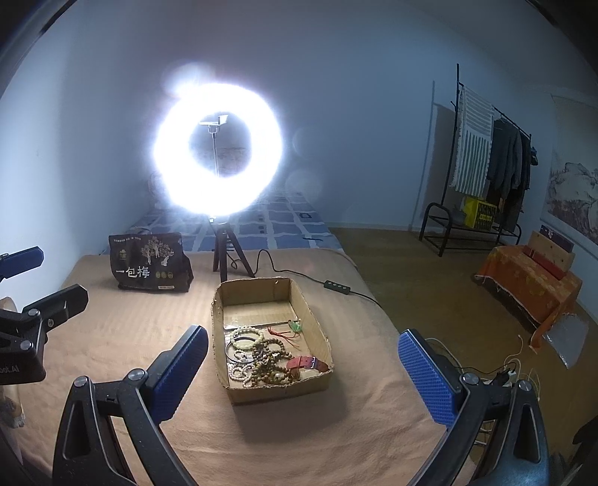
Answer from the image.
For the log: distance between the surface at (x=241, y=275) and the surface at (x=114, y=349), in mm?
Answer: 391 mm or so.
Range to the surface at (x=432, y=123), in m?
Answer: The surface at (x=432, y=123) sits about 1.620 m away.
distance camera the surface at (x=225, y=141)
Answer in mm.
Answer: It's about 1350 mm away.
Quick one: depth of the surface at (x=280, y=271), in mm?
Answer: The camera is 658 mm from the surface at (x=280, y=271).
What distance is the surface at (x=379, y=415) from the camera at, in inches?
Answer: Close to 11.3 in.
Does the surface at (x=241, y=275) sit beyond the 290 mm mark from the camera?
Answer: yes
